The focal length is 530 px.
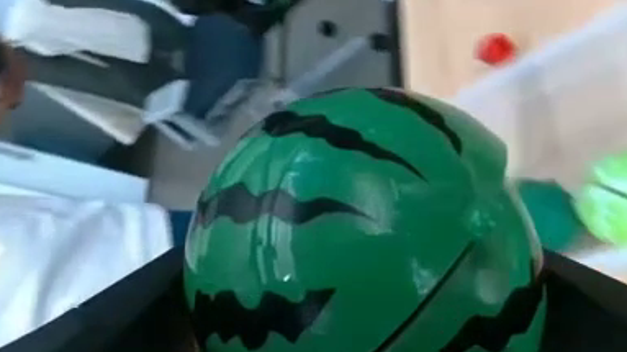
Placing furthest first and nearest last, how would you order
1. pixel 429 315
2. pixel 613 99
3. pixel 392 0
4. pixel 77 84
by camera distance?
pixel 77 84 > pixel 392 0 > pixel 613 99 > pixel 429 315

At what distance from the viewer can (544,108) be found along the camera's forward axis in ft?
1.058

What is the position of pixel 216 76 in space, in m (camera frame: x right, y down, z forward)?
(-0.316, -0.328, 1.738)

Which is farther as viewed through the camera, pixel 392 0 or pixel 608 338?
pixel 392 0

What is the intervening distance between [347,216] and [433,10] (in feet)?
1.530

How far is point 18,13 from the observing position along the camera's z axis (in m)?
1.650

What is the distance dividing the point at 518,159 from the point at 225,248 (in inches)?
13.48

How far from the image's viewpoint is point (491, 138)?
8.2cm

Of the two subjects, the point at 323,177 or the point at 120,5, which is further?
the point at 120,5

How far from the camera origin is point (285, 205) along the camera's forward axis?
69mm

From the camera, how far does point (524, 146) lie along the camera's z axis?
0.374 meters

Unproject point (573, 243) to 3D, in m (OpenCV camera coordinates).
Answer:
(0.151, 0.039, 0.307)

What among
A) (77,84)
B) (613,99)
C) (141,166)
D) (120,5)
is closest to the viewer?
(613,99)

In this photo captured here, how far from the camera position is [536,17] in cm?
39.5

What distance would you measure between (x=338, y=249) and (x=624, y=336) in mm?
39

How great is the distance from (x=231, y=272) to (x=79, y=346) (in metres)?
0.020

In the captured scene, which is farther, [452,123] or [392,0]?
[392,0]

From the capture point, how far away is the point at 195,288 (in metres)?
0.077

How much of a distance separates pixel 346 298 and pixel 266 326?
11mm

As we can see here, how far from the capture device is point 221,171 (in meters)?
0.081

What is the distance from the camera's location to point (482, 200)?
0.071 metres

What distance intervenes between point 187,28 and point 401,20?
169.9cm

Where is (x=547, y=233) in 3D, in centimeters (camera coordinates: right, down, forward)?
(13.5, 3.3, 30.6)
